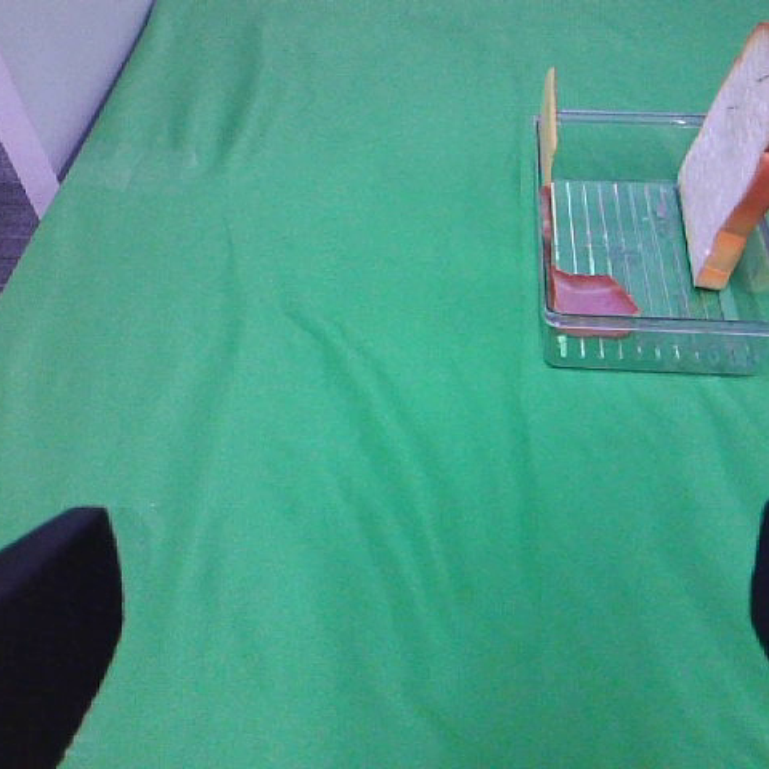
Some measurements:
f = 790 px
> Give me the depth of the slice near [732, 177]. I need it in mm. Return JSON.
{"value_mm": 460}
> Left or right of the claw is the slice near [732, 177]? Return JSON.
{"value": "right"}
